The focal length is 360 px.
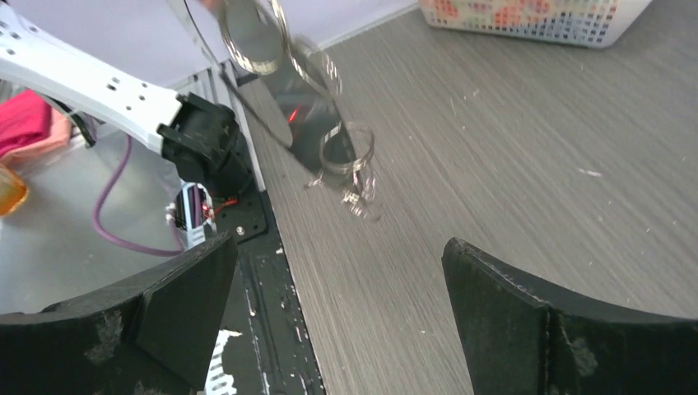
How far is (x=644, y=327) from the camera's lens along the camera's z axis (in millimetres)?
51

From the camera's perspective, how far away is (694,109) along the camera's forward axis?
420 millimetres

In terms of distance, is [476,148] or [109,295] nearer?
[109,295]

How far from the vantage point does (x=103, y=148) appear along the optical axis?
65.4cm

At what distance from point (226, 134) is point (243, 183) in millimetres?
89

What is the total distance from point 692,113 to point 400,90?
359 millimetres

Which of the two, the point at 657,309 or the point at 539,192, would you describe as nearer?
the point at 657,309

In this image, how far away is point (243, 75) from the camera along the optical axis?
66.8 cm

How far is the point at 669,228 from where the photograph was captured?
1.191ft

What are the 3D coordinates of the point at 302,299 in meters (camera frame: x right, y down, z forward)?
(-0.049, 0.115, 0.418)

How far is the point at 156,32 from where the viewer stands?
624 millimetres

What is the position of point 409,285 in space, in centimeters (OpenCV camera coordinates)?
(7.2, 9.4, 39.7)

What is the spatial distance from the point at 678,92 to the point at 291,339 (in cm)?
55.5

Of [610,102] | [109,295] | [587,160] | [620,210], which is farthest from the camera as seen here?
[610,102]

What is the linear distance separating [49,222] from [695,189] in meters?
0.891

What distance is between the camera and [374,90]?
0.564 meters

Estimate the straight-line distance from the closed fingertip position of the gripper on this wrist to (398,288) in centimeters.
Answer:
26.9

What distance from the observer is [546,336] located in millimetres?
75

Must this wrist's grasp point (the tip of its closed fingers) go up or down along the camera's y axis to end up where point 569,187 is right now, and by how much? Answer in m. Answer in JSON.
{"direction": "up", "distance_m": 0.035}

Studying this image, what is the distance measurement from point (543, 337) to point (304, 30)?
0.739 meters

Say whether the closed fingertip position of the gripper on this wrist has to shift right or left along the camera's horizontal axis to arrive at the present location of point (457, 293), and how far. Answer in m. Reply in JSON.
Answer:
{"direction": "right", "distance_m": 0.045}

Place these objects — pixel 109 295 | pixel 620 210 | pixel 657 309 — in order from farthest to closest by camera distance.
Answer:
1. pixel 620 210
2. pixel 657 309
3. pixel 109 295

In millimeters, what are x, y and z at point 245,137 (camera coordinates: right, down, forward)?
(-161, -106, 581)

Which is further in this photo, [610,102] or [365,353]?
[610,102]

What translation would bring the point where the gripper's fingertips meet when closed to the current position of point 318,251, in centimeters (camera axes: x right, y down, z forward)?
(-3.0, 4.4, 29.6)

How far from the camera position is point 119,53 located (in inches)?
24.89

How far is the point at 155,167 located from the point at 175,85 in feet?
0.669
